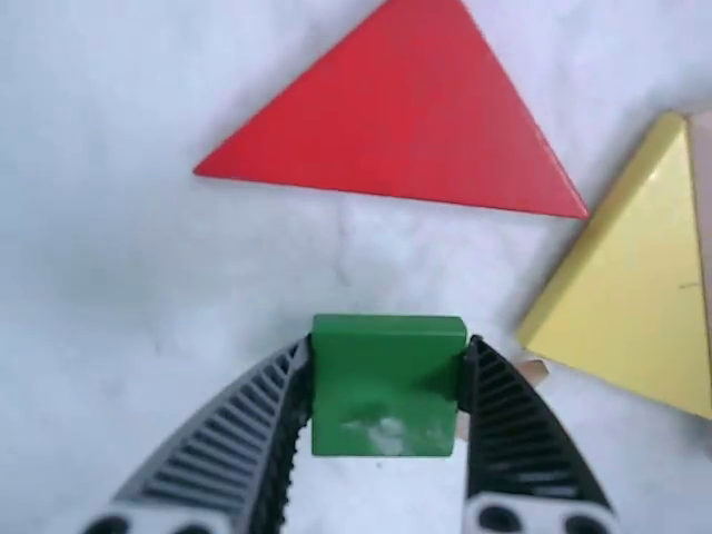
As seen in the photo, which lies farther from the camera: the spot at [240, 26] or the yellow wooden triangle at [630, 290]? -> The yellow wooden triangle at [630, 290].
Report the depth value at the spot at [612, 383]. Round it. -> 14cm.
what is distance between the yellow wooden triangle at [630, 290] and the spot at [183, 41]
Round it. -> 12cm.
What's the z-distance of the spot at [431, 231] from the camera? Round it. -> 13cm.
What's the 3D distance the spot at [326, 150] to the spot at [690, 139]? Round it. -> 8cm.
